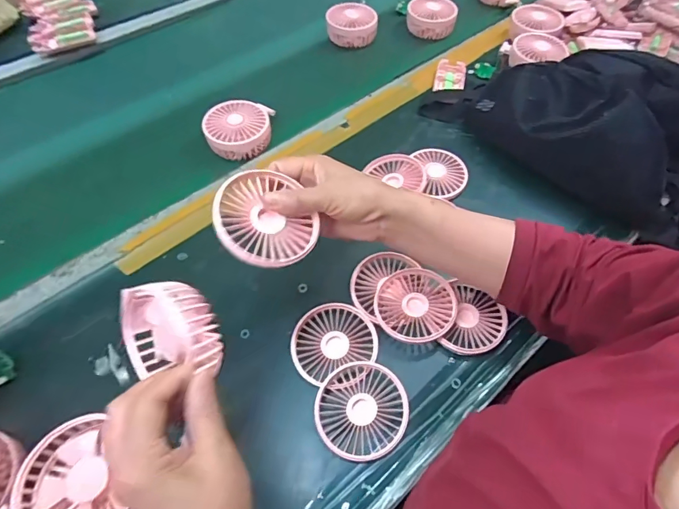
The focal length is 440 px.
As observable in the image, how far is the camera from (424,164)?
1.933ft

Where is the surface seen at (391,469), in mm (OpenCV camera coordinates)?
(50, 199, 405)

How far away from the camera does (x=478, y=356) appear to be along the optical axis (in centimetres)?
45.5

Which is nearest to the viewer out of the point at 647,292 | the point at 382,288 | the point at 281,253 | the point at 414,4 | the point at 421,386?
the point at 647,292

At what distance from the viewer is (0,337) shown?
0.48 meters

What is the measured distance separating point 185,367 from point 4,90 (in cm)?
65.1

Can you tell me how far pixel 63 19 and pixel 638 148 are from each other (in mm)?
908

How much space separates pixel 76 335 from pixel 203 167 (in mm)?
272

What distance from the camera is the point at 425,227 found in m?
0.40

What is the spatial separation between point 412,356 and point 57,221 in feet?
1.54

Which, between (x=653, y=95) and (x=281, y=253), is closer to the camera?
(x=281, y=253)

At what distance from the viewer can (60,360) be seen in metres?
0.48

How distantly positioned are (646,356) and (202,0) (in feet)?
2.99

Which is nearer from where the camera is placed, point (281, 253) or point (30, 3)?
point (281, 253)

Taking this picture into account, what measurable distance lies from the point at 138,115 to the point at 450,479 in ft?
2.14

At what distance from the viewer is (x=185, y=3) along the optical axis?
0.83m

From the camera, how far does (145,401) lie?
287 millimetres

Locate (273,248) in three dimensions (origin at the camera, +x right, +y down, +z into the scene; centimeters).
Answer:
(-5.3, -0.5, 37.2)

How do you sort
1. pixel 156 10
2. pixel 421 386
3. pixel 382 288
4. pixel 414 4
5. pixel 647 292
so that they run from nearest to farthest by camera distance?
pixel 647 292 < pixel 421 386 < pixel 382 288 < pixel 414 4 < pixel 156 10

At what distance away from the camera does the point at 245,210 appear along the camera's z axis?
378mm

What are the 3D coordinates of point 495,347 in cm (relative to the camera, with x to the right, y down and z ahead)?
(16.8, 9.9, 45.4)

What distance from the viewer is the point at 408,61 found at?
810mm

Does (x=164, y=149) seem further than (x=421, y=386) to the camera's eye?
Yes
